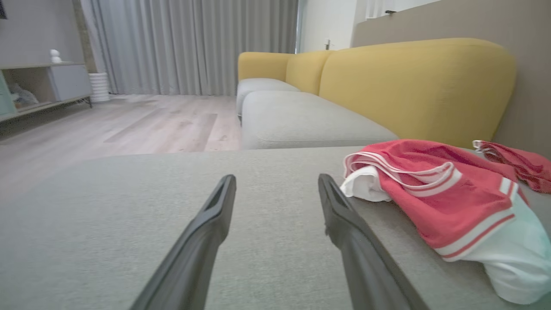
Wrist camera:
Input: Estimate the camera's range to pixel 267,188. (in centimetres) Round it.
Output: 32 cm
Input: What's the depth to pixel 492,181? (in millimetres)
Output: 236 mm
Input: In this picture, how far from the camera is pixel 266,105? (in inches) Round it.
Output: 41 in
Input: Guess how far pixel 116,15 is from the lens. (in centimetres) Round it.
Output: 287 cm
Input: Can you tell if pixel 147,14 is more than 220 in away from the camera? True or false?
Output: False
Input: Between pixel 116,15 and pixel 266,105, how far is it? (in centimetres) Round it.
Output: 343 cm
